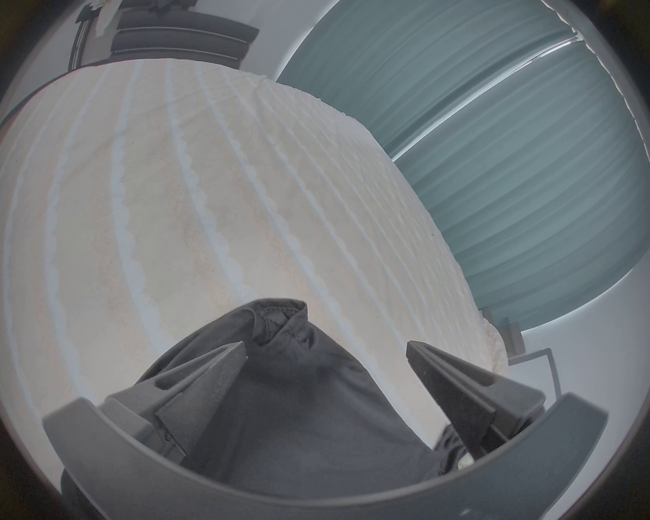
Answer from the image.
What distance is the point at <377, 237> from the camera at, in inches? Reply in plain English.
The point at <377, 237> sits 13.3in from the camera.
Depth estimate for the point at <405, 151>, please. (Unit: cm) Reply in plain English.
Seen from the camera, the point at <405, 151> lies at a depth of 107.6cm.
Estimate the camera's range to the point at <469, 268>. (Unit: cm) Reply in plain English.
The z-distance from the camera to the point at <469, 268> is 110.7cm.
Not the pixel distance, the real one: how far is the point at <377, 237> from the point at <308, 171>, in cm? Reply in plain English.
The distance separating the point at <377, 237> and the point at <308, 171> is roughly 18.1cm.
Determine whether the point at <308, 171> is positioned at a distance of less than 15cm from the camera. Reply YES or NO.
NO
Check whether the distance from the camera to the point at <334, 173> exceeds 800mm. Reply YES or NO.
NO
